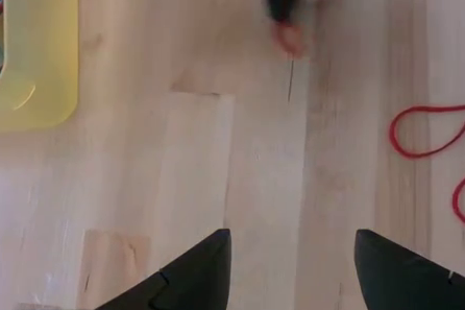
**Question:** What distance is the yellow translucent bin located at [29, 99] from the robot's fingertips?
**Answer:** My estimate: 6.6 in.

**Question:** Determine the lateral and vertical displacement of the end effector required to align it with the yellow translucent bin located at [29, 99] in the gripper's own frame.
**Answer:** It's 5.4 in left and 1.5 in up in the gripper's frame.

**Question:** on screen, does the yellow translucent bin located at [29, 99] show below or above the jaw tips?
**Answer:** The yellow translucent bin located at [29, 99] appears above the jaw tips in the picture.

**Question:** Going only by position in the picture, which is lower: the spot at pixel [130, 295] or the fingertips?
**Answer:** The spot at pixel [130, 295] is lower in the picture.

